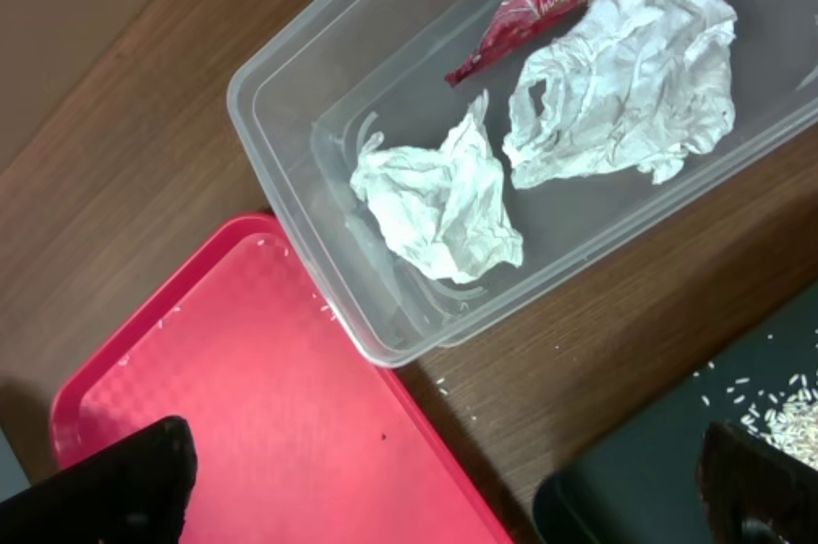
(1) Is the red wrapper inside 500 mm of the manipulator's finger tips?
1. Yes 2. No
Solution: 1.
